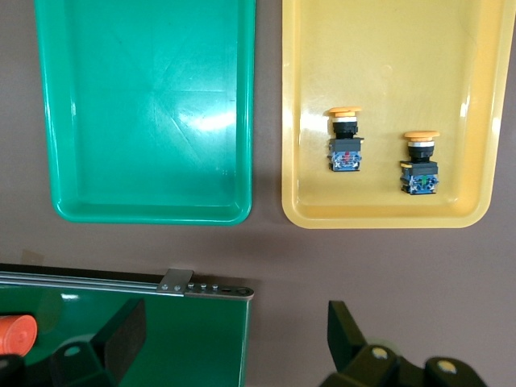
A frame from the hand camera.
To centre the green tray @ [147, 80] by extending the frame, which side should I extend, left or right?
(A) left
(B) right
(A) left

Would nudging the camera rightward bring the orange cylinder @ [18, 330] closer to the middle of the view?
(A) no
(B) yes
(A) no

